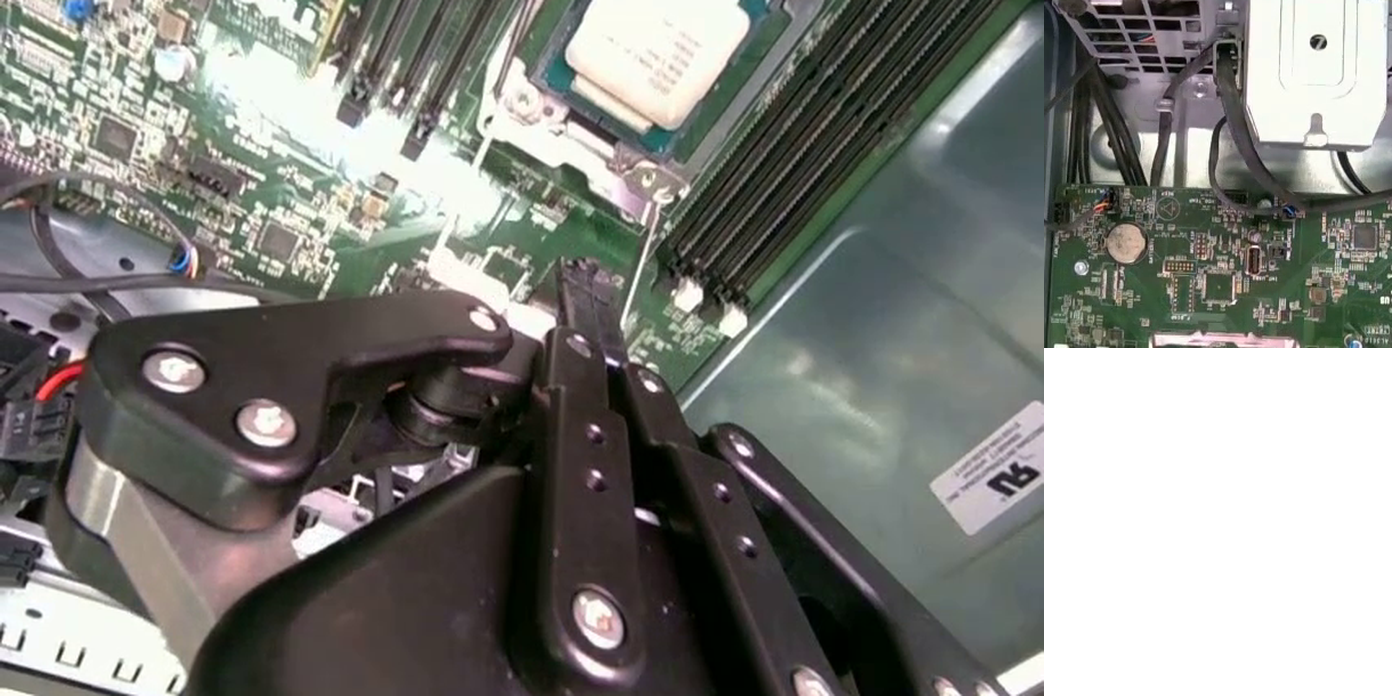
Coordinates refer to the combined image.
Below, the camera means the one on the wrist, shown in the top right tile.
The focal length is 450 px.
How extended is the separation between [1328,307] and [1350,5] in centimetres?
14.4

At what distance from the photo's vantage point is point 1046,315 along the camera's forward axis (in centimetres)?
22.7

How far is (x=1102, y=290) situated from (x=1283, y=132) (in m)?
0.133

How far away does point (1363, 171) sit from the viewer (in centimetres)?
25.2

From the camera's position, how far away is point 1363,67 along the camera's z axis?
0.160 m

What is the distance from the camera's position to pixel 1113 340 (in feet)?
0.742

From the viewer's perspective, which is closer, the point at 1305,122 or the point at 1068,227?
the point at 1305,122

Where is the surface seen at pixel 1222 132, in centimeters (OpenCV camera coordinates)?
(0.2, -2.3, 25.4)

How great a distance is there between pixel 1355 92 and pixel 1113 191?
0.122m

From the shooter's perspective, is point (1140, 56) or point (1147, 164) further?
point (1147, 164)

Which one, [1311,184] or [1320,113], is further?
[1311,184]

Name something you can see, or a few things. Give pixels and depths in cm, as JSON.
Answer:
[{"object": "metal drive cage", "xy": [1312, 46], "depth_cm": 16.2}]

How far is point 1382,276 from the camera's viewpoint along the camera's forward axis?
232 millimetres

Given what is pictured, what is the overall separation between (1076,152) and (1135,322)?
3.92 inches

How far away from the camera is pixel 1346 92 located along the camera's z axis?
6.28 inches

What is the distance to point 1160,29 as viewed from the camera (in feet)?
0.647

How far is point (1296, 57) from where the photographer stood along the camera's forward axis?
0.527 ft

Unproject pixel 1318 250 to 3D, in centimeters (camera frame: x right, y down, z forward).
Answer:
(5.2, 4.0, 23.3)
